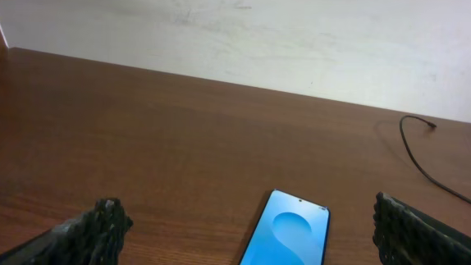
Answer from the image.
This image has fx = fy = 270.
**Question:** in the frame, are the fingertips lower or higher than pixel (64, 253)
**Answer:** higher

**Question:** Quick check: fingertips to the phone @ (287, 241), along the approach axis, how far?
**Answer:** 12.0 cm

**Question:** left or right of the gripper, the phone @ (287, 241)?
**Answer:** right

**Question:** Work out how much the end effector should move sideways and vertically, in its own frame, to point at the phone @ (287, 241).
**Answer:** right by 3.7 cm / down by 16.4 cm

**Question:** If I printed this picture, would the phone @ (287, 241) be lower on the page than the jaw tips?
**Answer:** yes

